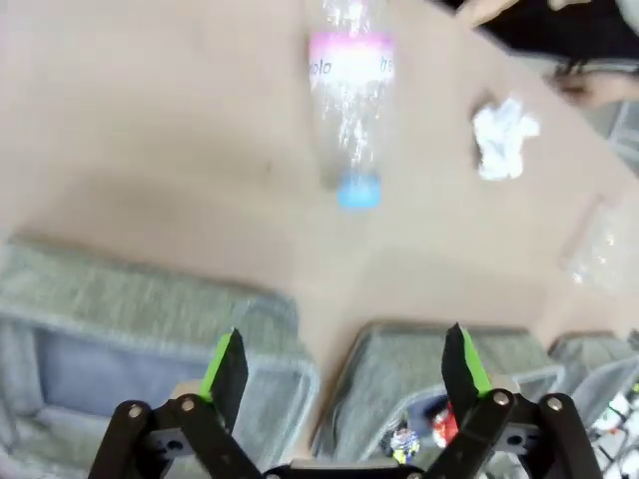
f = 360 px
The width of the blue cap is 1.1 inches.
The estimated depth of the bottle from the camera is 7.9 inches.
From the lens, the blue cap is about 9.9 inches away.
